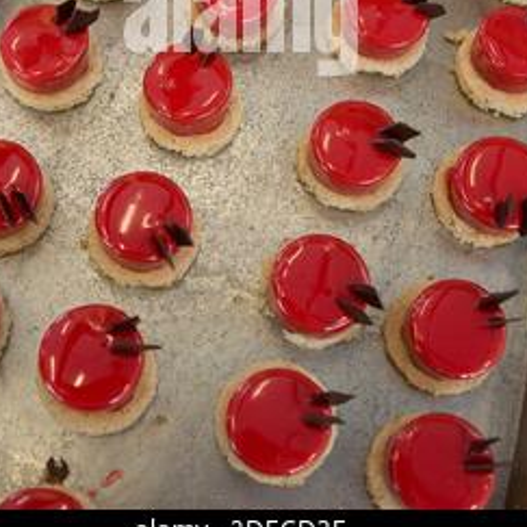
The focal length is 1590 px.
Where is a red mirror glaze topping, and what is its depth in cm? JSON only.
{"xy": [276, 421], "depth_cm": 60.1}
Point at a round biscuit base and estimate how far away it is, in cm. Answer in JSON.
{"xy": [228, 447], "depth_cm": 61.5}
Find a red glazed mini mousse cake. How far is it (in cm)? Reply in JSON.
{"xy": [96, 369], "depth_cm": 60.7}
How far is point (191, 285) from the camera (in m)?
0.66
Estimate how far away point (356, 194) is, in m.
0.67
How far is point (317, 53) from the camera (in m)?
0.72
